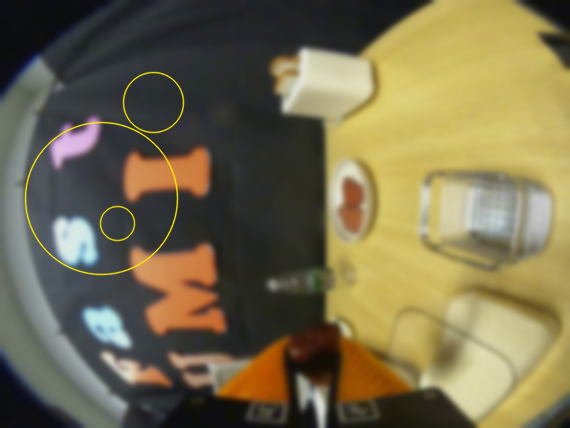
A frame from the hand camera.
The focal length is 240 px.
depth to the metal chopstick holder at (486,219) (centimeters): 20
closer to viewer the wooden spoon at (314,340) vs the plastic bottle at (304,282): wooden spoon
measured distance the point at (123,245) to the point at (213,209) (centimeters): 36
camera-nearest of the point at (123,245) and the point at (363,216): point at (363,216)
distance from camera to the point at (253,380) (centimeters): 8
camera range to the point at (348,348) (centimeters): 11
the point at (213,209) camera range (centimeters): 70
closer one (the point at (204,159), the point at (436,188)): point at (436,188)
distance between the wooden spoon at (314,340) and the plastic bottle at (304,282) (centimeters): 43
